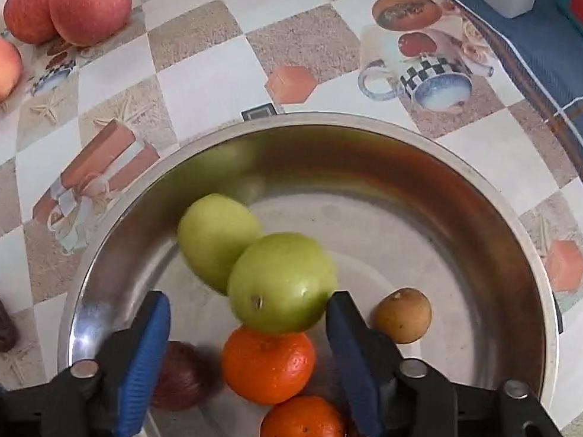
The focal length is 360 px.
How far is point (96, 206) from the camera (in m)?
0.219
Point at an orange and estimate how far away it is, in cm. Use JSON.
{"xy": [264, 367], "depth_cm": 13.7}
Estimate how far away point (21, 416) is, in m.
0.062
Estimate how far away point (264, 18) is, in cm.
23.3
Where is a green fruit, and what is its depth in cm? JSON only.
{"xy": [281, 284], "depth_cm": 11.5}
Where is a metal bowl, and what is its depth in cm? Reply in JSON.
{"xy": [399, 212], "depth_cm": 17.2}
